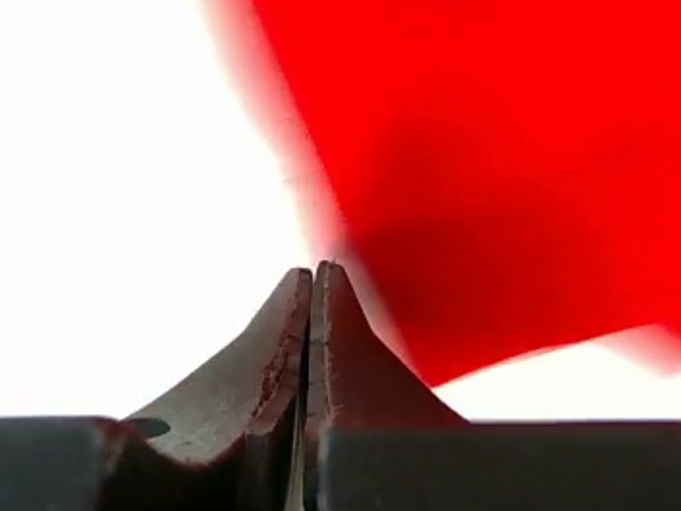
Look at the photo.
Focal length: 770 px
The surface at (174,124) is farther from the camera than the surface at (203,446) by 3 inches.
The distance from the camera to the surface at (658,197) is 5 inches.
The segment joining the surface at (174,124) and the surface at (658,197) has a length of 4 inches.
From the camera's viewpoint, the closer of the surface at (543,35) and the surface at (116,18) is the surface at (543,35).
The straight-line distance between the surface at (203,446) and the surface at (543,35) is 4 inches.
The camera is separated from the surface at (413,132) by 5 inches.
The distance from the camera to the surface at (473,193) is 6 inches.
